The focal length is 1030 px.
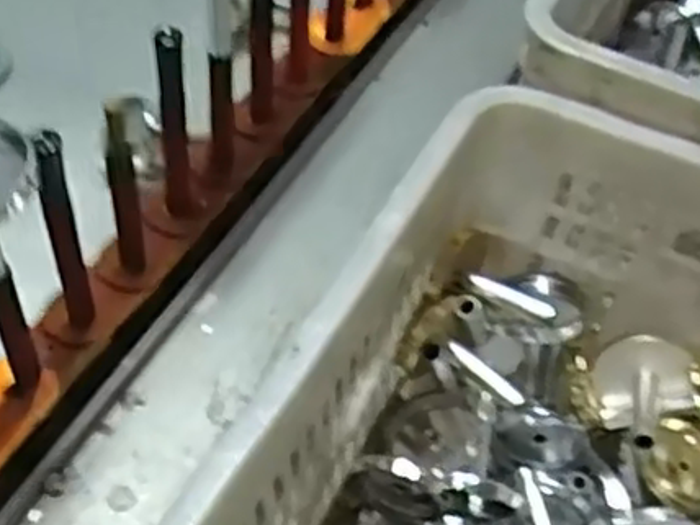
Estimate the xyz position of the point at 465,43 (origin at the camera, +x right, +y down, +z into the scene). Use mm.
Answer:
(90, -173, 828)

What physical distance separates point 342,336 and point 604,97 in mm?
262

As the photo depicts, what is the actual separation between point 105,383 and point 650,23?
2.275 feet

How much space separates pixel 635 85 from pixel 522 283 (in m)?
0.138

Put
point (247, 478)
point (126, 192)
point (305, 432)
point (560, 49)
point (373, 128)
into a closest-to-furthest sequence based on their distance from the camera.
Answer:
1. point (247, 478)
2. point (305, 432)
3. point (126, 192)
4. point (560, 49)
5. point (373, 128)

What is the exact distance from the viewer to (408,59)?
0.803 metres

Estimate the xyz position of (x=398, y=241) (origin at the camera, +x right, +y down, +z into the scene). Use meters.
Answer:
(0.025, -0.011, 0.539)

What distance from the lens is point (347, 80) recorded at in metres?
0.771

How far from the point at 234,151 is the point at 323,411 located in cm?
23.3

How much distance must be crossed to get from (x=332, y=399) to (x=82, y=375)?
0.152m

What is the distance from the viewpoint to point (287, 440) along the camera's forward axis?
1.595ft

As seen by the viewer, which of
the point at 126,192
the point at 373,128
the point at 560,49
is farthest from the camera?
the point at 373,128

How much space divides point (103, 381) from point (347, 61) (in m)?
0.320

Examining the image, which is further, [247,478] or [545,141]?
[545,141]

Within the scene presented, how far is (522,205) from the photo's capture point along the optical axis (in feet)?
2.116

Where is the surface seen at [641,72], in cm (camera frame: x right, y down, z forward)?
(17.4, -11.3, 63.7)

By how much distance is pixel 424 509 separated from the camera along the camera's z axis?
659mm

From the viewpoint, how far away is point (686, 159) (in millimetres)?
587

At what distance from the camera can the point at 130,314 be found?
23.97 inches

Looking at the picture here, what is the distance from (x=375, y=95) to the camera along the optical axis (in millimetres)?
774

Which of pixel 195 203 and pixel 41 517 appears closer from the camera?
pixel 41 517

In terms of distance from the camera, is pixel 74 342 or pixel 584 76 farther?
pixel 584 76

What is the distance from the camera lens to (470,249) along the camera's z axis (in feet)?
2.185
